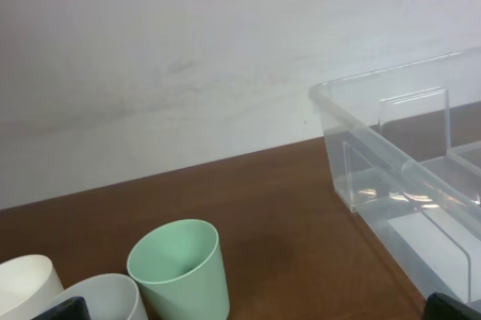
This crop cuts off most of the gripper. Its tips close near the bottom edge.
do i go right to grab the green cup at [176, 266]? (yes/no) No
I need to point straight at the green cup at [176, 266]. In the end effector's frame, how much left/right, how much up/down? Left: 3.2 in and down: 5.3 in
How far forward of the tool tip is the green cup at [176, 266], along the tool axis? ~7.5 in
